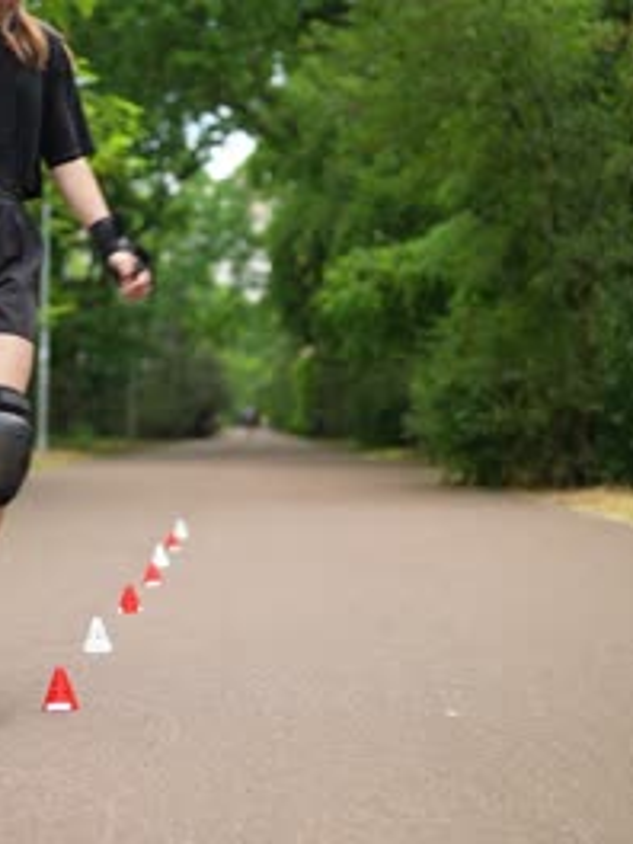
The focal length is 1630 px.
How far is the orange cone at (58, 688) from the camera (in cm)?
495.5
